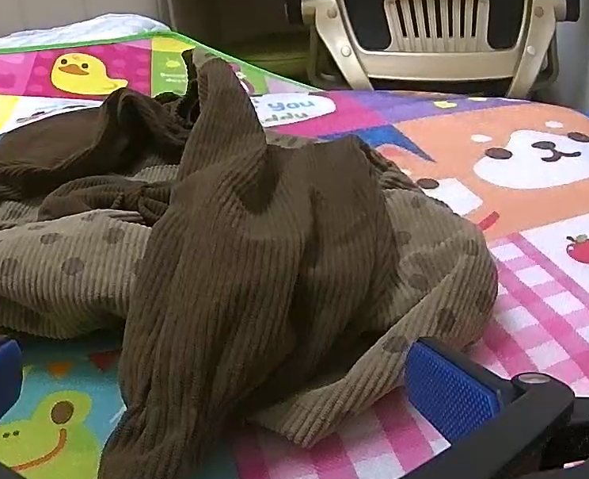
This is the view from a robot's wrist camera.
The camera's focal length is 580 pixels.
Question: Which is farther out, the point at [229, 243] or the point at [327, 61]?
Answer: I'd go with the point at [327, 61].

Question: Which of the point at [400, 187] and the point at [85, 31] is at the greater distance from the camera?
Answer: The point at [85, 31] lies farther out.

Question: Work out how far the point at [426, 280] is from the point at [327, 61].
Answer: I'd say 35.8 inches.

Question: what depth is the point at [256, 472] at
Answer: Roughly 8.1 inches.

Question: Please tell me whether the point at [426, 280] or the point at [313, 155] is farther from the camera.
Answer: The point at [313, 155] is the more distant one.

Question: Let me check the distance from the point at [229, 243] to the point at [256, 472].
Answer: Close to 3.5 inches.

